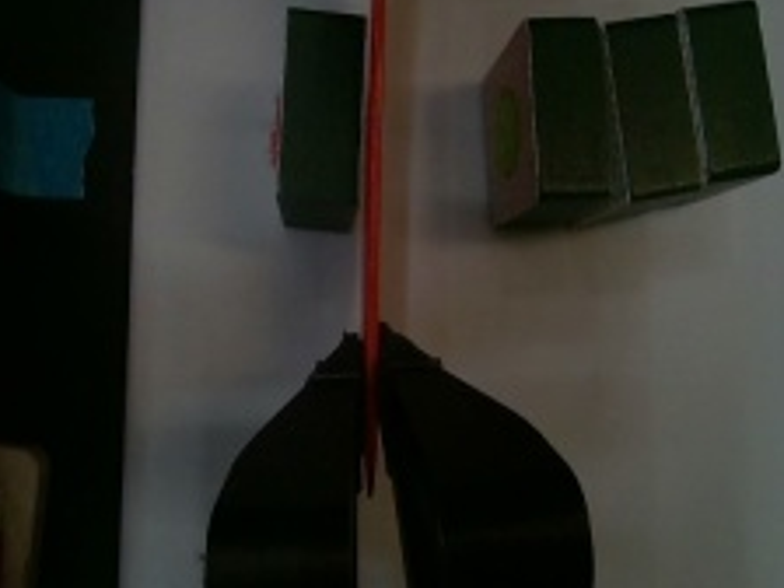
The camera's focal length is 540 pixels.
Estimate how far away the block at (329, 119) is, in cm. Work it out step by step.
Actual size: about 1.6 cm
Edge pixels: (281, 118), (357, 121)
Size in the image = sqrt((357 - 281)^2 + (121 - 118)^2) = 76 px
Depth = focal length * actual size / size in the image = 540 * 1.6 / 76 = 11.4 cm
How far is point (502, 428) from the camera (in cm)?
8.8
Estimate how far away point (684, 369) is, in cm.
15.4
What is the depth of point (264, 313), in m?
0.149
